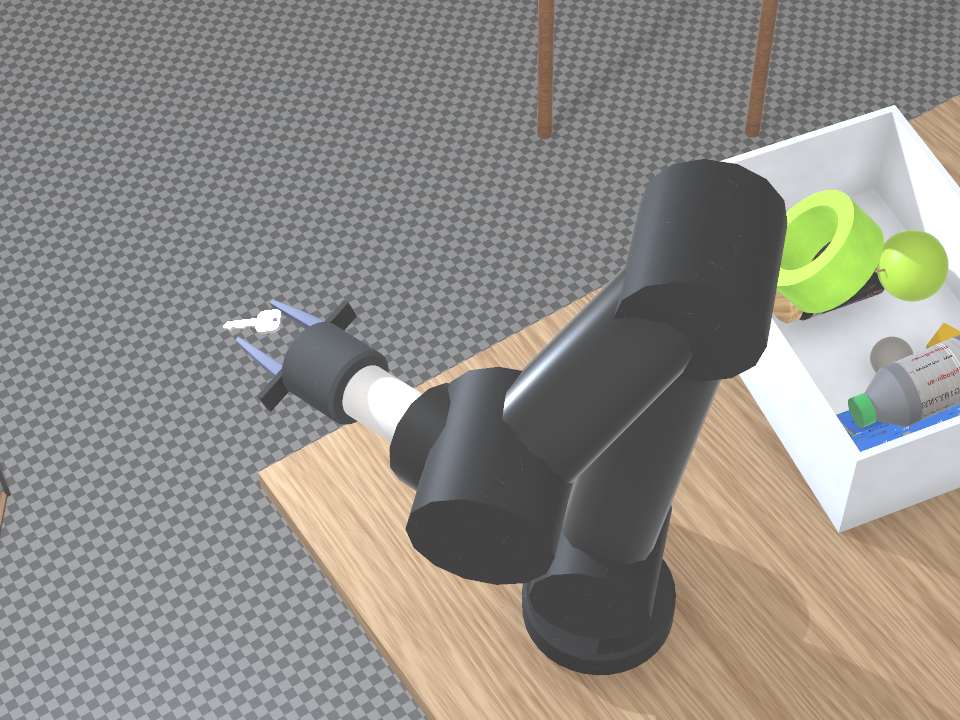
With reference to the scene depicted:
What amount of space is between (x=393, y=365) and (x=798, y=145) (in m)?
1.275

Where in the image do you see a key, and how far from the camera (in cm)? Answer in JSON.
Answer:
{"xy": [260, 323], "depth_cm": 146.9}

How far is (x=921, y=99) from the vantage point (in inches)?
134.81

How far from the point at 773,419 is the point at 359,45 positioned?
1.916m

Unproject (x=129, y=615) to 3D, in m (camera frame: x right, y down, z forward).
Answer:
(-0.529, 0.385, 2.786)

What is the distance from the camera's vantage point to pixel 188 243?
3.240 meters

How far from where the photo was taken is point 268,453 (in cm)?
296.3

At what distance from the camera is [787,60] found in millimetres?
3494

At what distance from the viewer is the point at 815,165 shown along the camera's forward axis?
1943 millimetres

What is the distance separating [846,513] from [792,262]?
26.4 cm

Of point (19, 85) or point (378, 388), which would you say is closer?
point (378, 388)

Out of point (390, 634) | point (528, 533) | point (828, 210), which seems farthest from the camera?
point (828, 210)

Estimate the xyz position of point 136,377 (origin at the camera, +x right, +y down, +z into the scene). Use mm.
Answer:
(-569, 29, 3061)

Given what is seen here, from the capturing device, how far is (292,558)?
284.2cm

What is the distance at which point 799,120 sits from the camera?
339.7cm

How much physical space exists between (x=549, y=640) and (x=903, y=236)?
546 mm

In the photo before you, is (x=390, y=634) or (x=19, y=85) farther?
(x=19, y=85)

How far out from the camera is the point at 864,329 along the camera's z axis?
1.898 m
